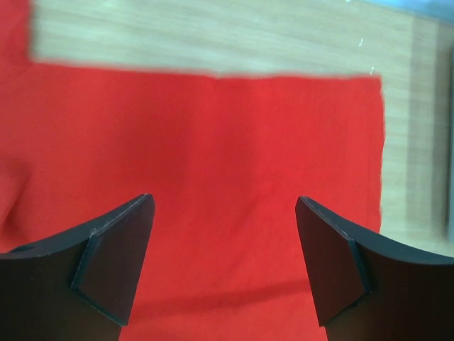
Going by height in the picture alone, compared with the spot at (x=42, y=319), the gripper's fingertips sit higher.
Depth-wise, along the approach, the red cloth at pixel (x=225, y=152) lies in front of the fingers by 11 centimetres.
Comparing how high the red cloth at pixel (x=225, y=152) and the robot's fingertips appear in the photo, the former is higher.
